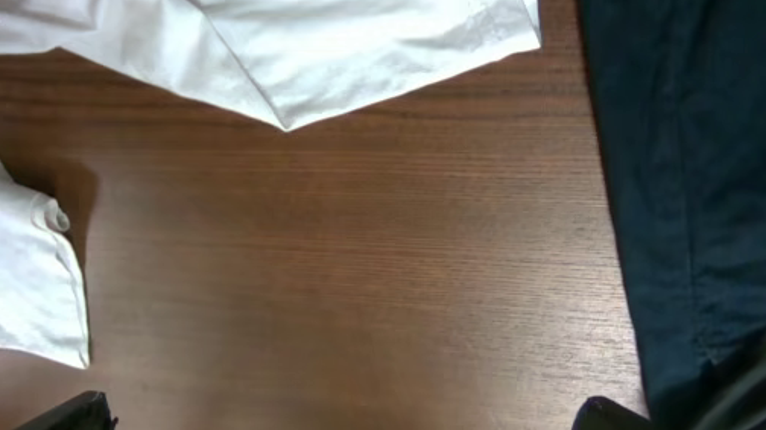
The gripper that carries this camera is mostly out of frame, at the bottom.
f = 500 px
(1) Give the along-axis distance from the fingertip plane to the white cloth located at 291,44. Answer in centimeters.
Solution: 17.7 centimeters.
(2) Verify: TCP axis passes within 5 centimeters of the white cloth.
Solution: No.
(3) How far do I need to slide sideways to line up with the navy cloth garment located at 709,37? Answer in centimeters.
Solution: Right: 14.7 centimeters.
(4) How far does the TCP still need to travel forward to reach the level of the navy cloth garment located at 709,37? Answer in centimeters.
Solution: 14.2 centimeters.
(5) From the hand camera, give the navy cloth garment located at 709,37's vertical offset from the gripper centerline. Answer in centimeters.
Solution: Up: 6.4 centimeters.
